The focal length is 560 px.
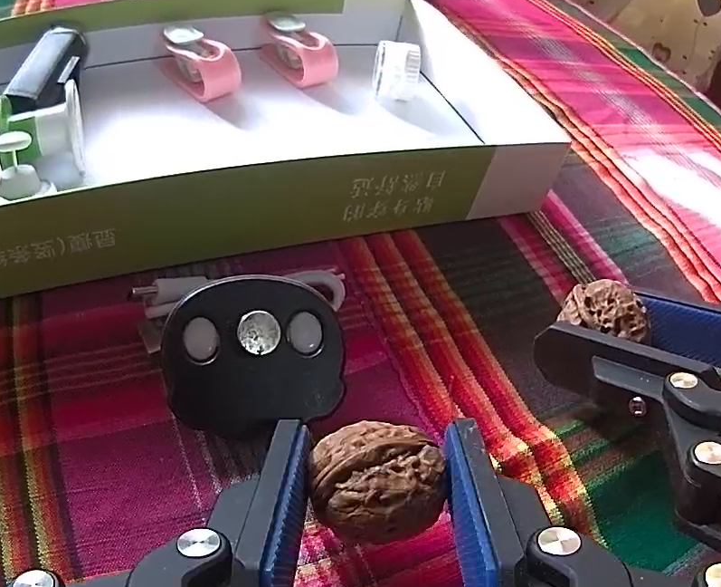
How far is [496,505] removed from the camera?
0.087m

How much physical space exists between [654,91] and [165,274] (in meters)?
0.358

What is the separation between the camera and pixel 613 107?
1.014 feet

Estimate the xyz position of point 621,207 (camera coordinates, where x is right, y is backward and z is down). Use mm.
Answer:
(120, -235, -39)

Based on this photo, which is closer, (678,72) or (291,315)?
(291,315)

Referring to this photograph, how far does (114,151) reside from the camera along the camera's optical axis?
197 mm

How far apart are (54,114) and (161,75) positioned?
0.085m

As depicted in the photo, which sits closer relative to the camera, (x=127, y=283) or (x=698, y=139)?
(x=127, y=283)

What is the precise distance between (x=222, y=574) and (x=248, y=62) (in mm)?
240

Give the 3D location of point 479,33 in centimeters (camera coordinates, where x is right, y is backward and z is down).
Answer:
(7.9, -34.2, -17.6)

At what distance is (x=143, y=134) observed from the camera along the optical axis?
0.207 m

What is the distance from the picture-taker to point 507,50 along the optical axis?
33.0 cm

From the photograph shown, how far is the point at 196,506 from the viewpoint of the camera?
0.402 feet

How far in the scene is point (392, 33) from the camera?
0.940 feet

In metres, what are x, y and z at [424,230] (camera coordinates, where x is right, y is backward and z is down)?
(0.023, -0.199, -0.023)

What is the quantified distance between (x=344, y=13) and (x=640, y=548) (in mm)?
272

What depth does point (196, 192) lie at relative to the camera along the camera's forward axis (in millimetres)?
147

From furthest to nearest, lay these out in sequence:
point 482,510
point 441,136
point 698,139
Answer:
point 698,139 > point 441,136 > point 482,510

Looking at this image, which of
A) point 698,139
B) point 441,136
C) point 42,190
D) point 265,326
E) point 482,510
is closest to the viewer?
point 482,510

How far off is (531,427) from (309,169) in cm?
9.7

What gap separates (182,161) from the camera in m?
0.200

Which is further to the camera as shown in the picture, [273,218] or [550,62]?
[550,62]

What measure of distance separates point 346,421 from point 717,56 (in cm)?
99.5
